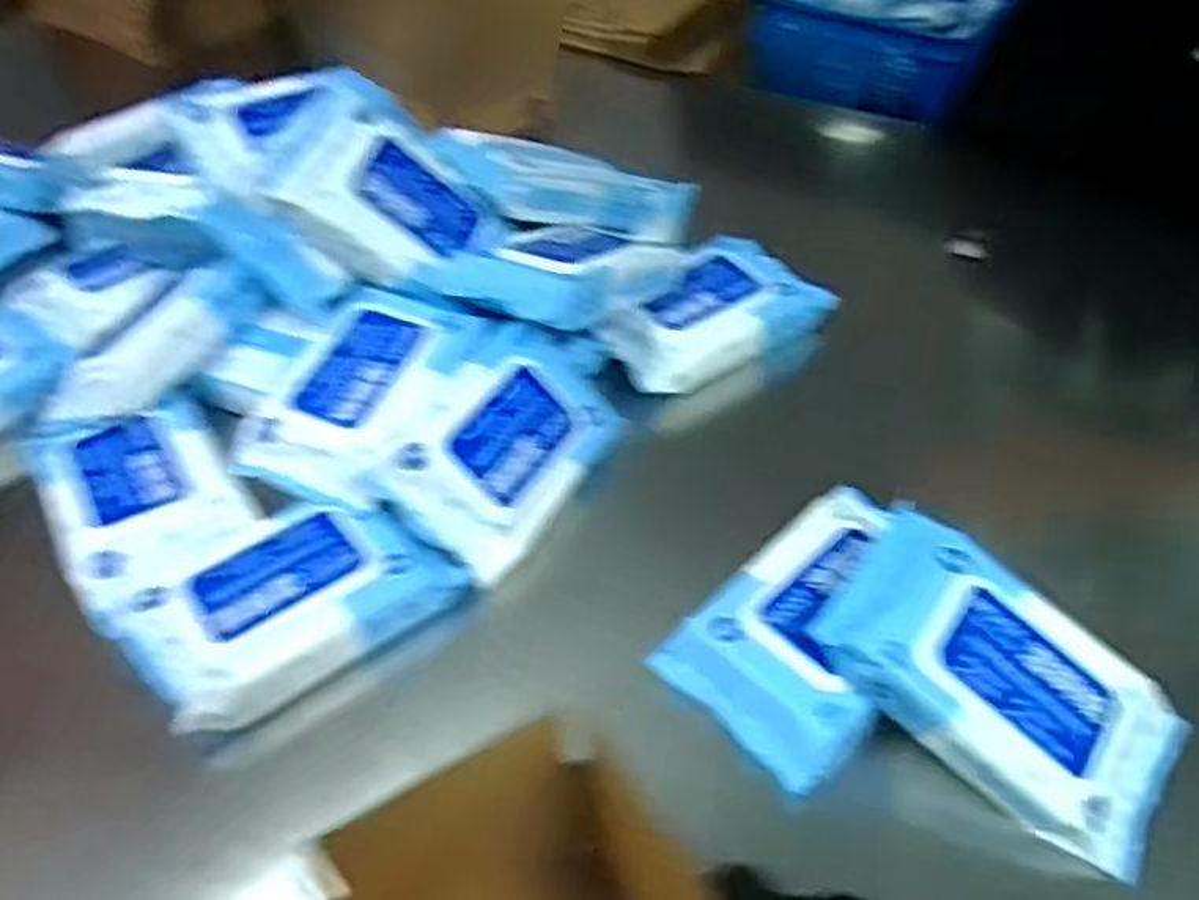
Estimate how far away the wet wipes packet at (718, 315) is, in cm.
74.2
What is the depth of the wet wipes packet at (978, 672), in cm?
50.4
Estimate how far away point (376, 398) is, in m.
0.61
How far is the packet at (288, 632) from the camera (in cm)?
56.6
